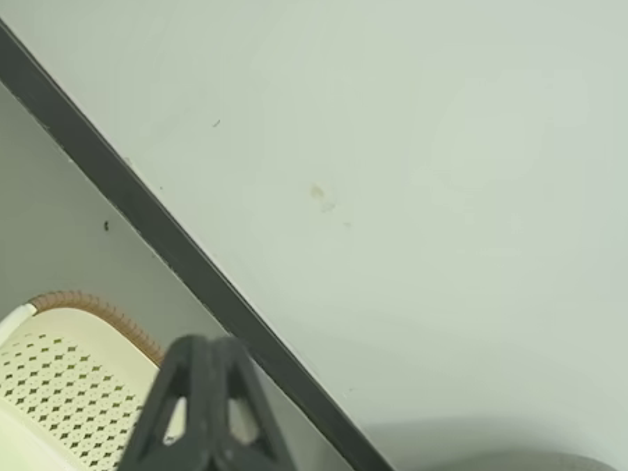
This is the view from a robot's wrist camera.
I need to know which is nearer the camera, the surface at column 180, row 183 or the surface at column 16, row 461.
Looks like the surface at column 16, row 461.
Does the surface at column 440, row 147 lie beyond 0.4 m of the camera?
yes
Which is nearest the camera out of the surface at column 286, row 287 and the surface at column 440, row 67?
The surface at column 440, row 67, I think.
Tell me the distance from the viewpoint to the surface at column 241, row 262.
I'd estimate 0.78 m.
